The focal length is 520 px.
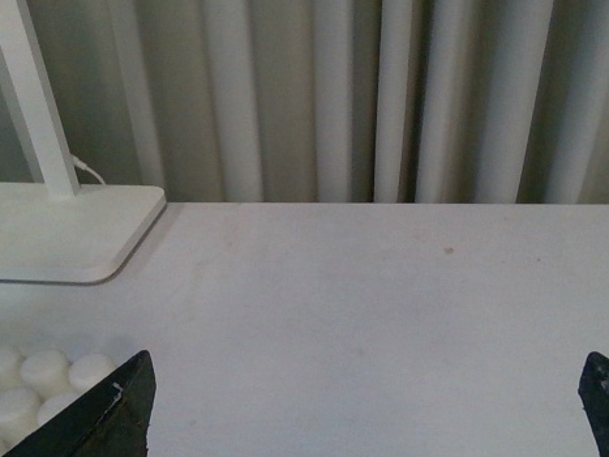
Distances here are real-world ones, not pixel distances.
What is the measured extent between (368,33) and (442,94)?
95 mm

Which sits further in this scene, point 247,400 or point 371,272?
point 371,272

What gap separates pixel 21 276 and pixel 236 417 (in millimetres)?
243

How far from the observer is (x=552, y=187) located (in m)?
0.549

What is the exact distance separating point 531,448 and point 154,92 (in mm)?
477

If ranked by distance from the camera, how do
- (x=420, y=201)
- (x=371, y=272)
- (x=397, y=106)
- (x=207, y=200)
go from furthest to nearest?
(x=207, y=200)
(x=420, y=201)
(x=397, y=106)
(x=371, y=272)

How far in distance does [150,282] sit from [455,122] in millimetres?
340

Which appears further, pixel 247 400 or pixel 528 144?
pixel 528 144

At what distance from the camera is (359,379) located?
1.081ft

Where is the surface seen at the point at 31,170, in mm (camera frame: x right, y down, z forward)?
(-316, -67, 609)

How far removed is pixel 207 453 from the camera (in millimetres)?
284

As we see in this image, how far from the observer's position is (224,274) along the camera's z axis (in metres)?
0.440

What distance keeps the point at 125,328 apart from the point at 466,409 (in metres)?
0.244

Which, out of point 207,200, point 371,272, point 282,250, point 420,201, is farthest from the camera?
point 207,200

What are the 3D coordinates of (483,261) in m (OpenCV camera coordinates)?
(0.154, 0.029, 0.442)

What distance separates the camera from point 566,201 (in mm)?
544

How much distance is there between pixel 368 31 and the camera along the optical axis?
0.518m

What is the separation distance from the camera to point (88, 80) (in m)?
0.569

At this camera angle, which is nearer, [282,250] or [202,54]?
[282,250]

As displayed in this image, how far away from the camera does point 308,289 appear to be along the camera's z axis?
417 mm

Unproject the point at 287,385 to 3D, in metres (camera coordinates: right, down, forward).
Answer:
(-0.011, 0.100, 0.327)

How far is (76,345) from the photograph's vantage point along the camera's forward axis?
0.367 meters

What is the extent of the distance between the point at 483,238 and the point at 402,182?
0.132 meters
